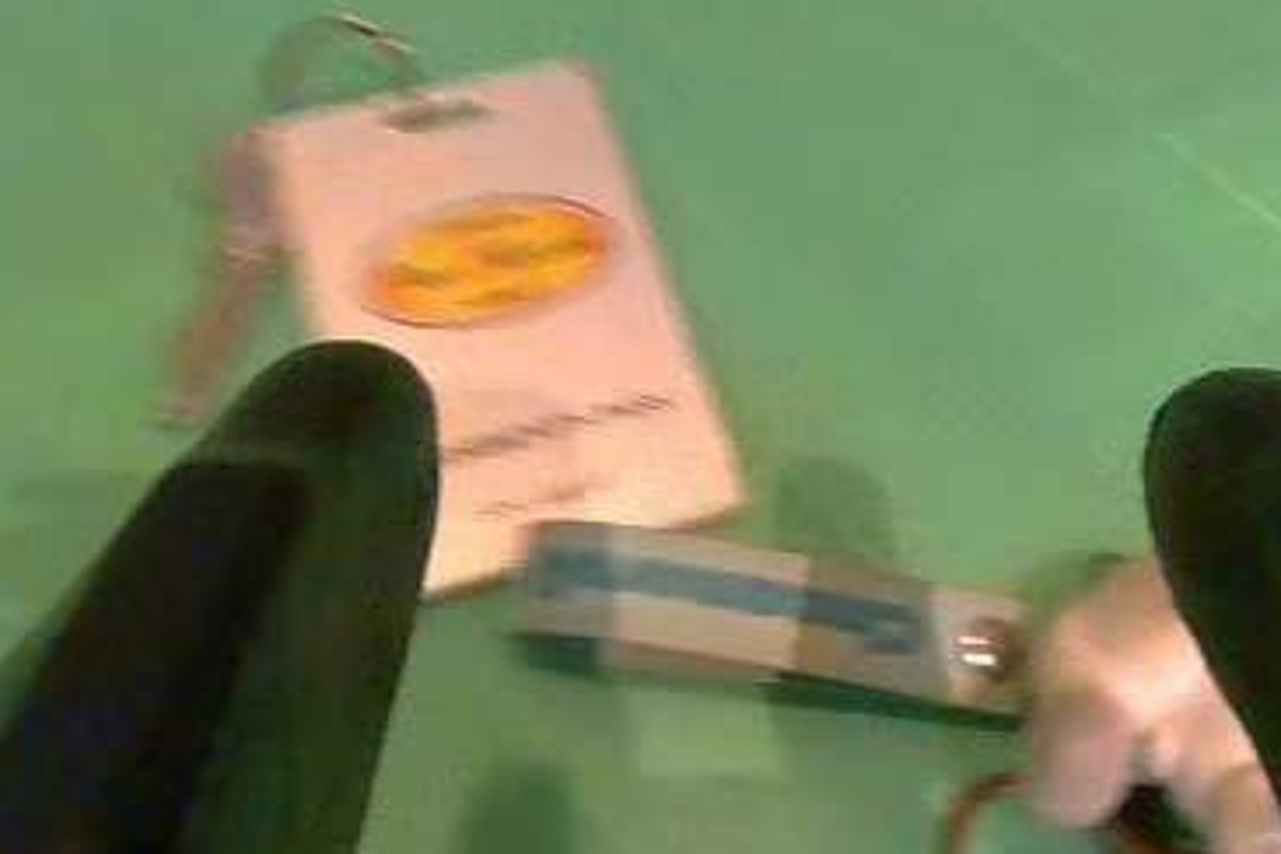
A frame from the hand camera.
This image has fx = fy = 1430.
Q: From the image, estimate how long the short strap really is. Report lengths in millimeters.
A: 61 millimetres
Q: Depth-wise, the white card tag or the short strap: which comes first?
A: The short strap
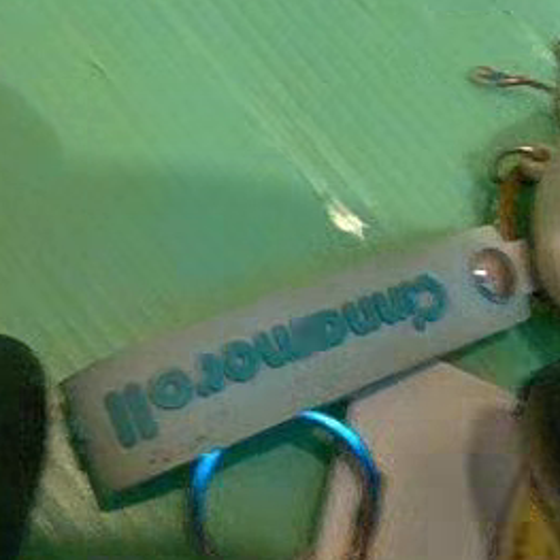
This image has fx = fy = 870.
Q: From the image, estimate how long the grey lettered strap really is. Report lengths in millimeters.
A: 65 millimetres
